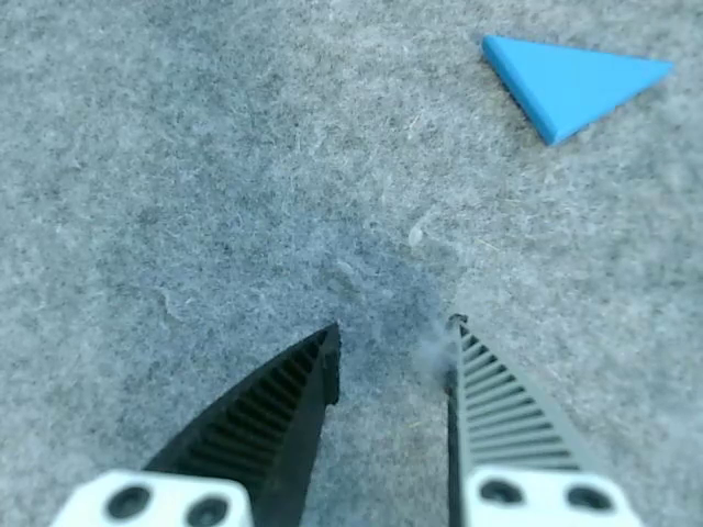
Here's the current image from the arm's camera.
The direct distance between the light blue triangle at (571, 82) and the spot at pixel (598, 369) works out to 7.4 centimetres.
Seen from the camera, of the spot at pixel (95, 190) and the light blue triangle at (571, 82) the further one is the spot at pixel (95, 190).
Taking depth into account, the spot at pixel (95, 190) and the spot at pixel (256, 405) are 9.3 centimetres apart.
